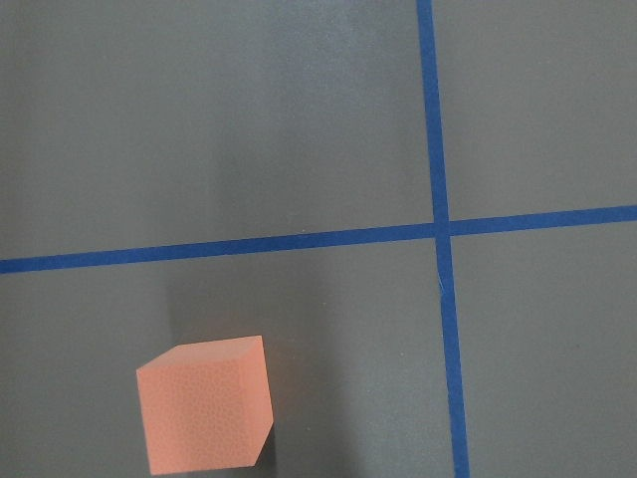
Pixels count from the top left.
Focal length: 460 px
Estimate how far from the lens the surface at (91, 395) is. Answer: 32.8 centimetres
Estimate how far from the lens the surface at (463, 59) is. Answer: 30.5 centimetres
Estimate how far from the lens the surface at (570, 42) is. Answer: 30.0 centimetres
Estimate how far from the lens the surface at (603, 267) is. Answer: 30.0 centimetres
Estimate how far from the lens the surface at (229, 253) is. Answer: 31.9 centimetres
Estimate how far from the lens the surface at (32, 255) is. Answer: 33.0 centimetres
